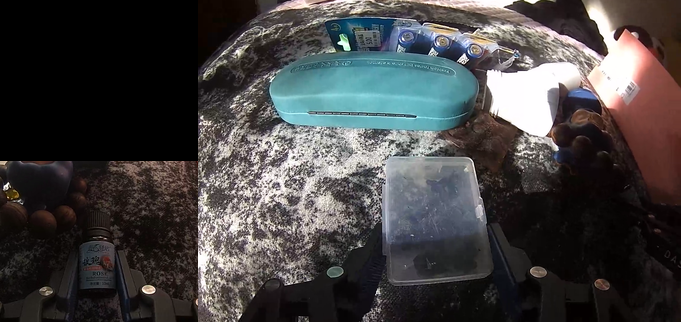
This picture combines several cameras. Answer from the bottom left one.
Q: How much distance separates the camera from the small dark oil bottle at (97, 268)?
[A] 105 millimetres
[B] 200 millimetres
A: [A]
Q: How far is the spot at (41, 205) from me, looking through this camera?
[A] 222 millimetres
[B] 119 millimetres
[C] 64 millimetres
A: [B]
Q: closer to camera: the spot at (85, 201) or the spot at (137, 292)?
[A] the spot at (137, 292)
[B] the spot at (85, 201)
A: [A]
